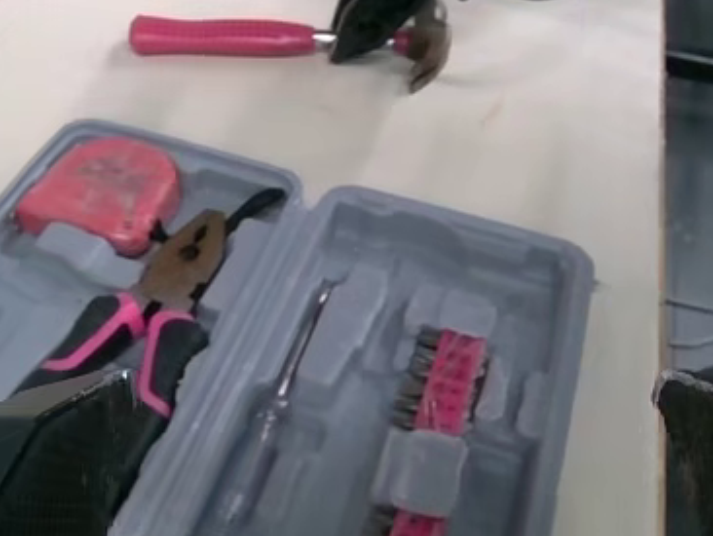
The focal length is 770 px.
Q: What distance is the spot at [306, 523] from the camera at? Report lengths in centimeters. Answer in JSON.
A: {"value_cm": 24.6}
Q: Work out how far the spot at [569, 497] is from the camera's viewpoint. Report lengths in centimeters. Answer in JSON.
A: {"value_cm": 26.9}
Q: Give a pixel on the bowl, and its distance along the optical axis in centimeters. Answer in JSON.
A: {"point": null, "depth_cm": null}
Q: At which pixel can you see the case, and how far away, in centimeters? Answer in JSON.
A: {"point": [530, 340], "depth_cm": 30.3}
